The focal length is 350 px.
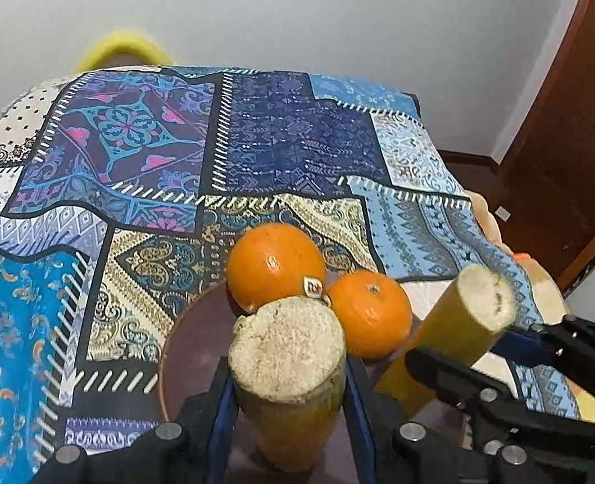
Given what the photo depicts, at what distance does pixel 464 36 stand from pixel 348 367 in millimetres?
1731

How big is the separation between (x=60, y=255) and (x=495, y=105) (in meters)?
2.130

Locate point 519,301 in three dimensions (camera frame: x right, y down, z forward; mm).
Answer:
(228, 55, 298)

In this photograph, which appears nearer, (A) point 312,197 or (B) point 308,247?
(B) point 308,247

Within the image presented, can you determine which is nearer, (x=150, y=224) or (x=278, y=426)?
(x=278, y=426)

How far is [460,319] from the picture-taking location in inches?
5.12

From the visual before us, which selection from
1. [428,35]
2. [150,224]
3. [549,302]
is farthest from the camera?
[428,35]

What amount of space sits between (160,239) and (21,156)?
0.637 ft

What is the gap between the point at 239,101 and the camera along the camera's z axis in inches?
17.20

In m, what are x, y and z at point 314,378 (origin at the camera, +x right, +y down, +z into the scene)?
(0.005, 0.037, 0.088)

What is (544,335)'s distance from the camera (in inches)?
5.38

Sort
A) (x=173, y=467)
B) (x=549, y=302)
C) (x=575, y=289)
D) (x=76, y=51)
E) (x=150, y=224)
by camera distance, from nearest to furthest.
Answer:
(x=173, y=467)
(x=150, y=224)
(x=549, y=302)
(x=76, y=51)
(x=575, y=289)

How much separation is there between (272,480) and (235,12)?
4.045 ft

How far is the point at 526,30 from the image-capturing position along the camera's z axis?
1.293 metres

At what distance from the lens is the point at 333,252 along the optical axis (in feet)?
0.990

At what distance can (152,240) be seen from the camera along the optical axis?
0.264 m

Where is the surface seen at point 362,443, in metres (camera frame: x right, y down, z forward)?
(0.016, 0.050, 0.075)

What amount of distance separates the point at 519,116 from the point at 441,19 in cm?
91.8

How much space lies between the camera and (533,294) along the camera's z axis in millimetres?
313

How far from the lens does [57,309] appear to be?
180mm

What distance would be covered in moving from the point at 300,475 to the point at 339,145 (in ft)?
1.165

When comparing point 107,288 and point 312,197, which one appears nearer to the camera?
point 107,288

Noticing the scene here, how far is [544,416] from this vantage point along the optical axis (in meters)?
0.089
